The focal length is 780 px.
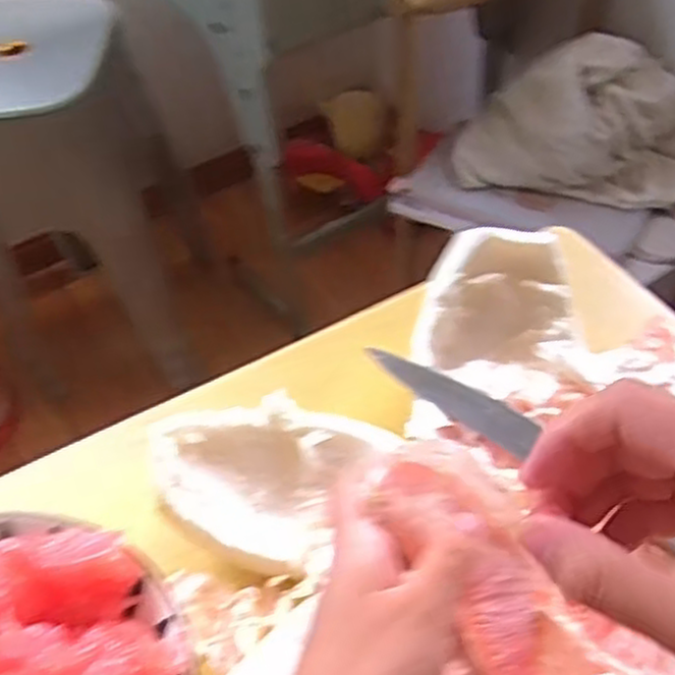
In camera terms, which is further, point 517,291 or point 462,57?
point 462,57

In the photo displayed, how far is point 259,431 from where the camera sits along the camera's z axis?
41.4cm

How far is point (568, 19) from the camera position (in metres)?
1.232

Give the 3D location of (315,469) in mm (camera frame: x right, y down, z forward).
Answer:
(-12, 70, 411)

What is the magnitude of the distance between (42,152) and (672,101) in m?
0.906

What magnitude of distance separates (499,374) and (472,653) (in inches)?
7.35

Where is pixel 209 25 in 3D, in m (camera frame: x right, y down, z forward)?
(-0.172, -0.424, 1.130)

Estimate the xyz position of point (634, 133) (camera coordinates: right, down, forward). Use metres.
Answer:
(0.406, -0.277, 1.052)

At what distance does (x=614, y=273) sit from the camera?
1.698 ft

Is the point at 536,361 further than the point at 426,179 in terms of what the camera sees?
No

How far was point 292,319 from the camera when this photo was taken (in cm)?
147.0

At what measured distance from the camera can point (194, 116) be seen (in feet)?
5.467

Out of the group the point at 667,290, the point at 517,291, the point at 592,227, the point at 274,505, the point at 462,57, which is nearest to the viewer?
the point at 274,505

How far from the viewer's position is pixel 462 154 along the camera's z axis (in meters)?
1.163

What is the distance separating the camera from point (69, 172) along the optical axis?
1237 mm

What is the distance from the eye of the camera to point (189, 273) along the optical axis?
1.613m

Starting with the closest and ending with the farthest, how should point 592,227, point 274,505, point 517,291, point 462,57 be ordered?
point 274,505 → point 517,291 → point 592,227 → point 462,57

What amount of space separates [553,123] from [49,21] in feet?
2.388

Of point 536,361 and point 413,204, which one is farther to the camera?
point 413,204

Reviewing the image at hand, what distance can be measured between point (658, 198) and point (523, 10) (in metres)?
0.398

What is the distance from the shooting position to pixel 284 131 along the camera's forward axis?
5.848 ft

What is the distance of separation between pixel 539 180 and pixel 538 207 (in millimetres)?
40
